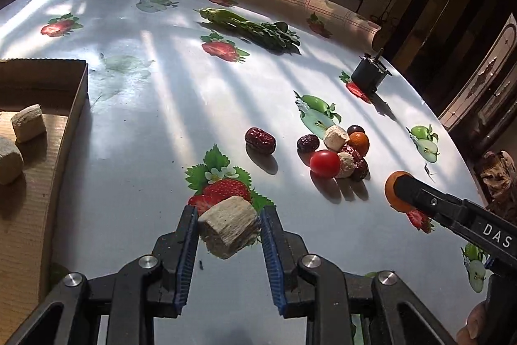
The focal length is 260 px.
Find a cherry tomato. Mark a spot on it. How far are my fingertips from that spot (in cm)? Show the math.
Where the fingertips would meet: at (229, 212), depth ≈ 13.1 cm
Cherry tomato: at (324, 162), depth ≈ 24.0 cm
Forward = object depth - fingertip depth = 24.0 - 13.1 = 10.9 cm
Right of the fingertips ≈ 9.3 cm
Down from the fingertips ≈ -1.8 cm
Straight-line distance = √(forward² + right² + down²) = √(10.9² + 9.3² + (-1.8)²) = 14.4 cm
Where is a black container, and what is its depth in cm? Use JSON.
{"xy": [370, 72], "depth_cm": 41.9}
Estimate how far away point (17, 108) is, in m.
0.190
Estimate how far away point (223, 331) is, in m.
0.138
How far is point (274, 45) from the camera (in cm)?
42.5
